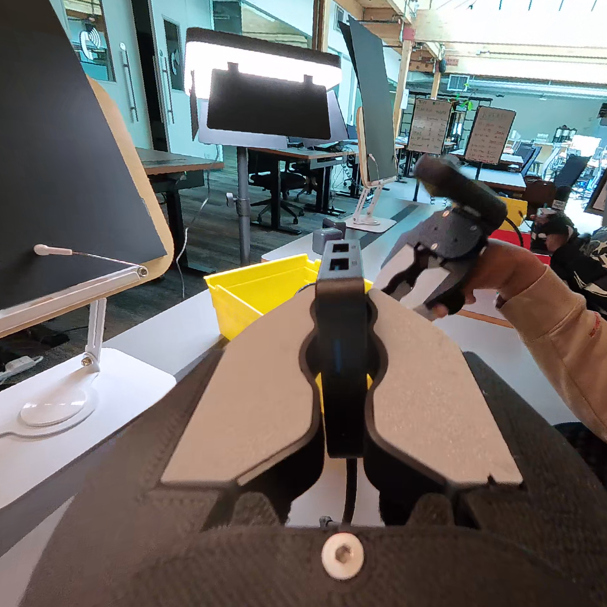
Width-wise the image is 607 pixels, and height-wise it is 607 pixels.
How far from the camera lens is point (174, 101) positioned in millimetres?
5293

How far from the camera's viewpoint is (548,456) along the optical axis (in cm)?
6.1

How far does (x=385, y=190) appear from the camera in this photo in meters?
3.713

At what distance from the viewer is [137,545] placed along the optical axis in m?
0.056

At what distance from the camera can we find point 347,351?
3.77 inches

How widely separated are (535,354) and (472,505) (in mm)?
433

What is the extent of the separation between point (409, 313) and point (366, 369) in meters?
0.024

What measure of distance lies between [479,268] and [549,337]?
126mm

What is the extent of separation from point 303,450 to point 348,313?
0.122 ft

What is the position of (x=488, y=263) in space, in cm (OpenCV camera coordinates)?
(20.4, -4.3, 36.0)

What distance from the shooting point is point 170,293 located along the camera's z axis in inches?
90.88

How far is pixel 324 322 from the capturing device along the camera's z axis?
0.094m

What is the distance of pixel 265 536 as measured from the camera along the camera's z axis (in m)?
0.052

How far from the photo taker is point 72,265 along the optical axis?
38.5 centimetres

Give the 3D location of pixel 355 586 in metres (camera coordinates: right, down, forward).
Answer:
(0.007, 0.038, 0.045)

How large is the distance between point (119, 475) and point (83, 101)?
18.69 inches

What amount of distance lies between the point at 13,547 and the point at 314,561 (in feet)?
1.299

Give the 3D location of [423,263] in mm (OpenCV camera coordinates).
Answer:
(139, -44, 382)
